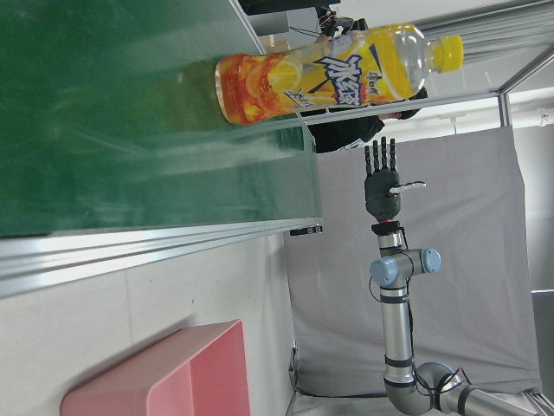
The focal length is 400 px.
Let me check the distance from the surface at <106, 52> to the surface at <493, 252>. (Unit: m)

~1.67 metres

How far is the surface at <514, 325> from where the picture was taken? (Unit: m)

~1.53 metres

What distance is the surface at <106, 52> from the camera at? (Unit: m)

~0.20 metres

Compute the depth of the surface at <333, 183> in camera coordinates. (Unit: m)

~1.72 metres

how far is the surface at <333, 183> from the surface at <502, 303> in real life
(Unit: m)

~0.81 metres

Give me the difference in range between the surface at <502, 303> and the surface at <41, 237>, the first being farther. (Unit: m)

~1.40 metres

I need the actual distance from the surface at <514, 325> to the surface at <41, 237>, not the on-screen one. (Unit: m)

~1.76 metres

